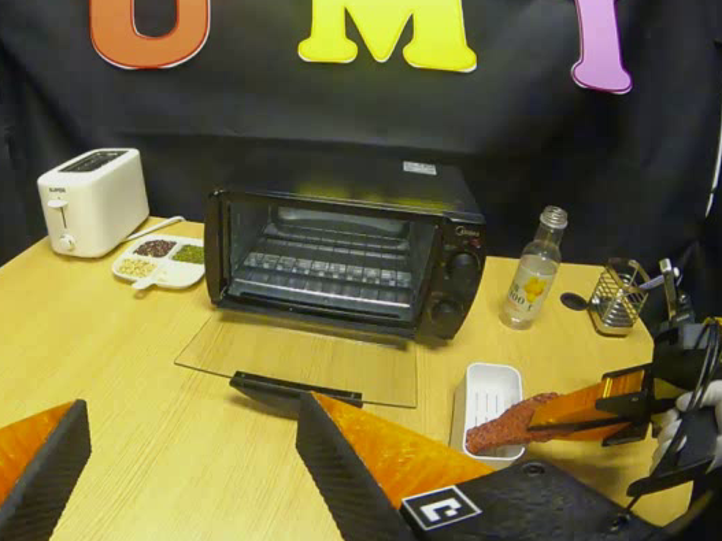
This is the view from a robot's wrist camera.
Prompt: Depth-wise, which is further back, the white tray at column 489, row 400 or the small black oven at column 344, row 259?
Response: the small black oven

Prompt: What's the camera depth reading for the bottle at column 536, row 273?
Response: 551mm

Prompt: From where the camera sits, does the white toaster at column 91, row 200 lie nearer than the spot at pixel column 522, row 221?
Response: yes

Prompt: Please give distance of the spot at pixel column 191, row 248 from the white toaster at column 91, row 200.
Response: 187mm

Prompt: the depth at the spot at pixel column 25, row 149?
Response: 716mm

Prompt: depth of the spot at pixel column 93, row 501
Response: 279mm

